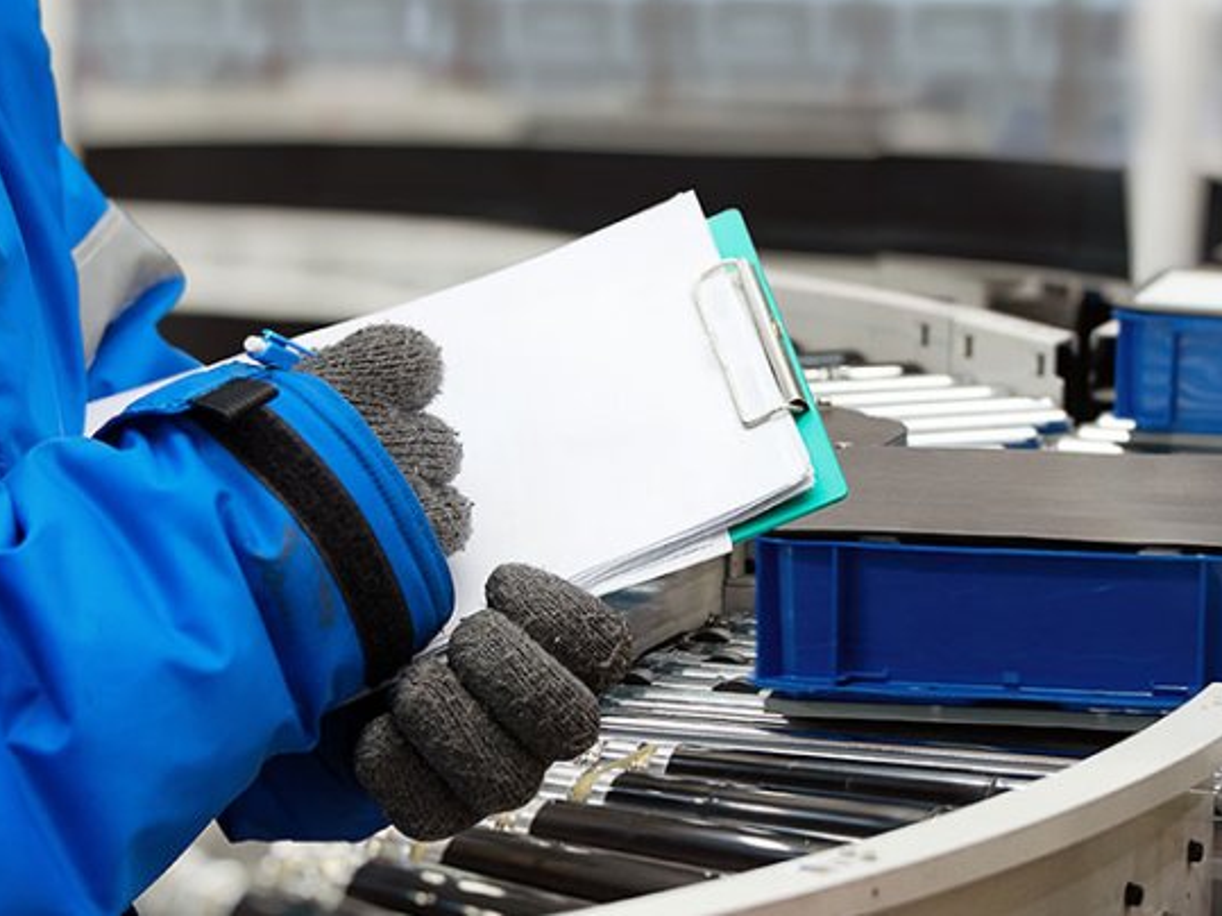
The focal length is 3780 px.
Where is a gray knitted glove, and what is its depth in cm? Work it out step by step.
Position in the image: (493, 651)
Endpoints: (397, 325), (515, 806)
Size in pixels = √((515 - 397)² + (806 - 325)²) = 495 px
True size ≈ 28.2 cm
Depth = focal length × true size / size in pixels = 3780 × 28.2 / 495 = 215.3 cm
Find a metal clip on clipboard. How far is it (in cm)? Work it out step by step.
Position in the image: (747, 343)
Endpoints: (717, 266), (776, 416)
Size in pixels = √((776 - 717)² + (416 - 266)²) = 161 px
True size ≈ 9.9 cm
Depth = focal length × true size / size in pixels = 3780 × 9.9 / 161 = 232.4 cm
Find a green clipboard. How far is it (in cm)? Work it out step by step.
Position in the image: (805, 420)
Endpoints: (740, 211), (810, 511)
Size in pixels = √((810 - 740)² + (511 - 211)²) = 308 px
True size ≈ 18.5 cm
Depth = focal length × true size / size in pixels = 3780 × 18.5 / 308 = 227.0 cm
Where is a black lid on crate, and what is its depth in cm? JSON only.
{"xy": [1073, 502], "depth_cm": 284.1}
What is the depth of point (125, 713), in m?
2.033
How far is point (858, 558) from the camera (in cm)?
277.8
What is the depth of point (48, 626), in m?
2.021
